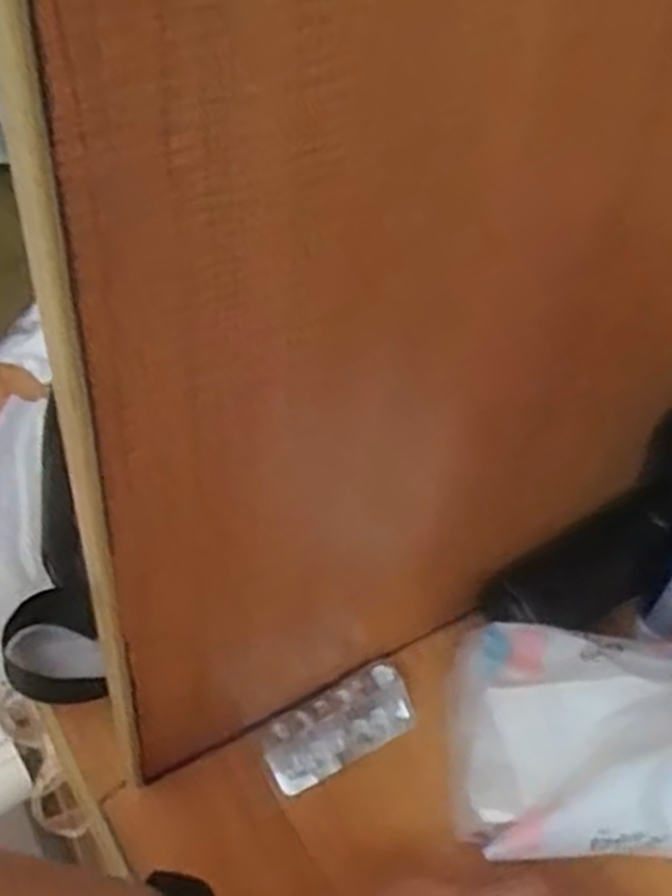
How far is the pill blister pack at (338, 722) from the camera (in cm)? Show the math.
Opposite edges: (267, 766), (406, 686)
Physical size ≈ 8.4 cm
Size in pixels = √((406 - 267)² + (766 - 686)²) = 160 px
Focal length ≈ 990 px
Depth = focal length × physical size / size in pixels = 990 × 8.4 / 160 = 52.0 cm
